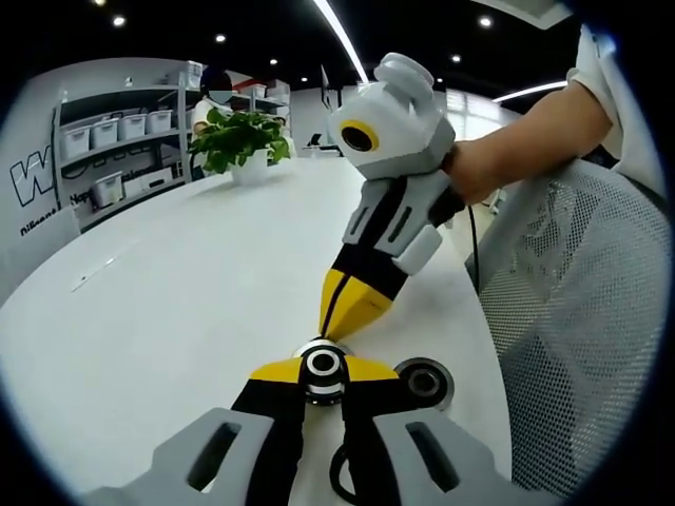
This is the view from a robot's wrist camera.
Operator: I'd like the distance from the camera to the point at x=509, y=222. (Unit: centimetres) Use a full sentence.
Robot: The depth of the point at x=509, y=222 is 20.4cm.
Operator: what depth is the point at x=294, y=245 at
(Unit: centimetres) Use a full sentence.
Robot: The point at x=294, y=245 sits 30.5cm from the camera.
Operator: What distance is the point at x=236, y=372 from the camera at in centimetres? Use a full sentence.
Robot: Judging by eye, the point at x=236, y=372 is 13.1cm from the camera.
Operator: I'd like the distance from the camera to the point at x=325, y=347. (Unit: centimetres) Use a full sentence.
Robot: The point at x=325, y=347 sits 13.4cm from the camera.
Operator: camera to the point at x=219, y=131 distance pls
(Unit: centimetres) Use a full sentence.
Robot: From the viewpoint of this photo, the point at x=219, y=131 is 57.9cm away.
